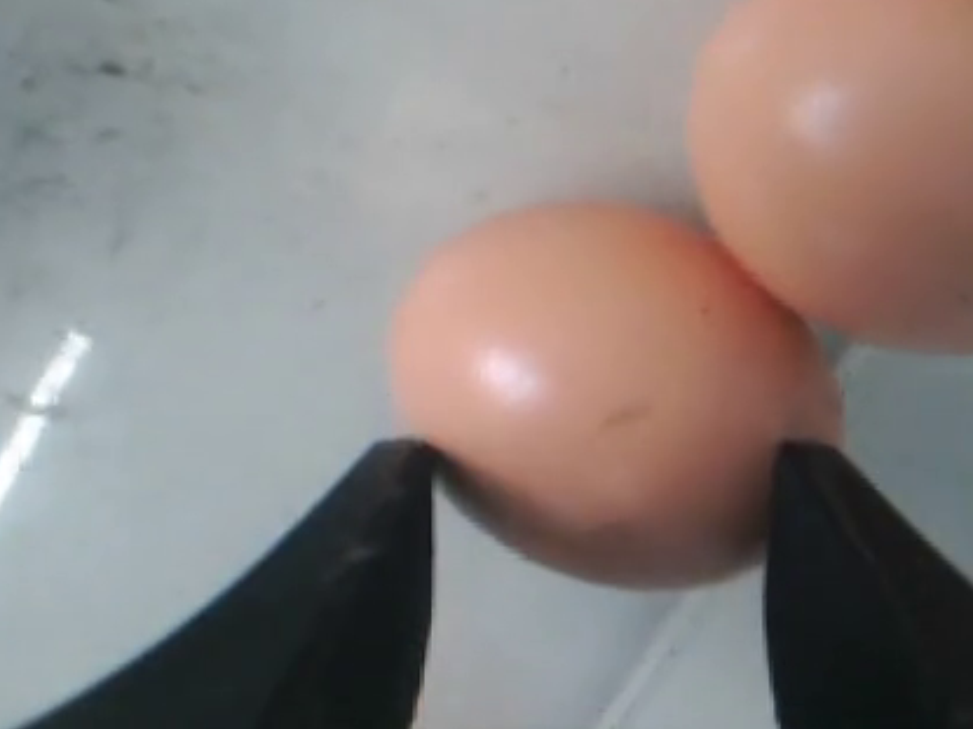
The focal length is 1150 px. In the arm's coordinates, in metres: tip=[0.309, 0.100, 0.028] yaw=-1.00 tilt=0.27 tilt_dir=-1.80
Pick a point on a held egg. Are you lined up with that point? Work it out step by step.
Held egg: pixel (599, 383)
Spot straight below the gripper: (608, 523)
Offset right in the image ≈ -0.001 m
Offset up in the image ≈ 0.017 m
Image right, in the arm's axes = (cos(yaw), sin(yaw)) = (cos(-1.00), sin(-1.00)) = (0.540, -0.841)
Image up, in the arm's axes = (-sin(yaw), cos(yaw)) = (0.841, 0.540)
Move = offset right × image right + offset up × image up = -0.001 × (0.540, -0.841) + 0.017 × (0.841, 0.540) = (0.014, 0.010) m
Target = tip + move = (0.309, 0.100) + (0.014, 0.010) = (0.323, 0.110) m
Distance to move = √(0.014² + 0.010²) = 0.017 m
Lined up (within 0.02 m)? 0.017 < 0.02, so yes
